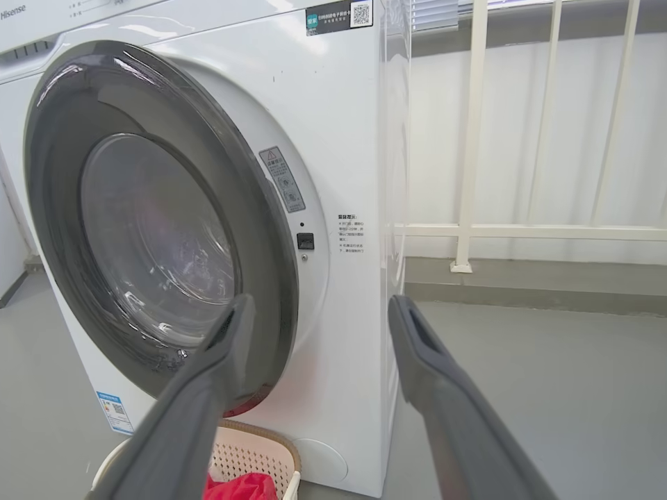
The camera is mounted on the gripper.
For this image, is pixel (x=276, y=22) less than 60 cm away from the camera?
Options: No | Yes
Yes
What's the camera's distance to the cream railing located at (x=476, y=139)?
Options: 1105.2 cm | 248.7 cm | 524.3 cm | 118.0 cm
118.0 cm
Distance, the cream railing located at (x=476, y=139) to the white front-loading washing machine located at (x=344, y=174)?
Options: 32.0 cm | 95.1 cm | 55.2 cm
95.1 cm
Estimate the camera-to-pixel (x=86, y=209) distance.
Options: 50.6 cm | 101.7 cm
50.6 cm
